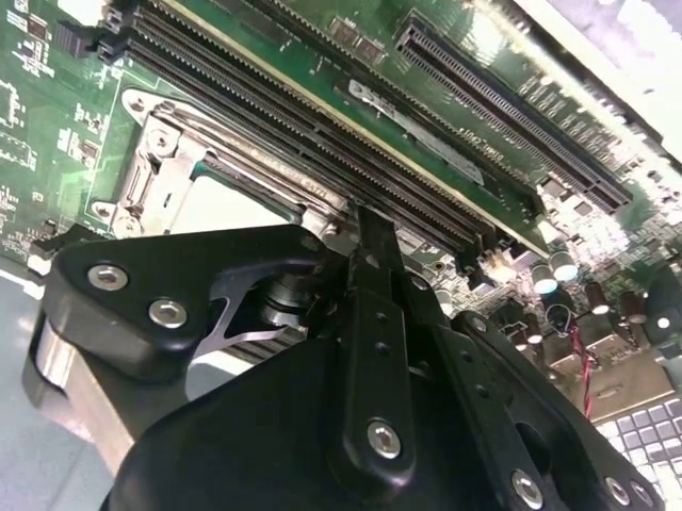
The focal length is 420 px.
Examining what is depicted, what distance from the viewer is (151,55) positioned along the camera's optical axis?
0.13 metres

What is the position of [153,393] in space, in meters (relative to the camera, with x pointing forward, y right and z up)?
(0.068, -0.030, -0.023)

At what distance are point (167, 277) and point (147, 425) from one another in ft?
0.09

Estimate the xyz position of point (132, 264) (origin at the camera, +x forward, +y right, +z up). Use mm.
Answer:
(76, -38, -2)

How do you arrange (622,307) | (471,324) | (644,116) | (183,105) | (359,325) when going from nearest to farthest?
(644,116) → (359,325) → (471,324) → (183,105) → (622,307)

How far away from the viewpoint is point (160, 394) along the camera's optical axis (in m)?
0.07

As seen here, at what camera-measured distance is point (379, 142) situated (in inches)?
4.17

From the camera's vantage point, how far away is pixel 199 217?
0.533ft

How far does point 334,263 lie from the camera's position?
12.1 cm

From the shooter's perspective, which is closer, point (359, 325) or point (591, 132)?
point (359, 325)

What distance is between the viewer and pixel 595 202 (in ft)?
0.45

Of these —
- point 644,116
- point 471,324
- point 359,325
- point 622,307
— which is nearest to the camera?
point 644,116

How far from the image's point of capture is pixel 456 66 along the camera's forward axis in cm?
11.3

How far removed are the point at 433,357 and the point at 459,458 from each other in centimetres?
2.5

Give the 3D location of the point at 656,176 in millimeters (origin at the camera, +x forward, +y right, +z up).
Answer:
(138, 105, 26)

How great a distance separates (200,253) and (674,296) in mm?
175

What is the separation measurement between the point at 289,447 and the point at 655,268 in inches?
6.65

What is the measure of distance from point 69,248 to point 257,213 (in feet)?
0.29

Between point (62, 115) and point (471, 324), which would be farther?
point (62, 115)

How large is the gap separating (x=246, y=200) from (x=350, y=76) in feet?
0.20

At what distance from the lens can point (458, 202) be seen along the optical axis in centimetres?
15.5

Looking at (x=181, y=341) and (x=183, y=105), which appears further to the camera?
(x=183, y=105)

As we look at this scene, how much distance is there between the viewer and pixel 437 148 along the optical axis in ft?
0.40
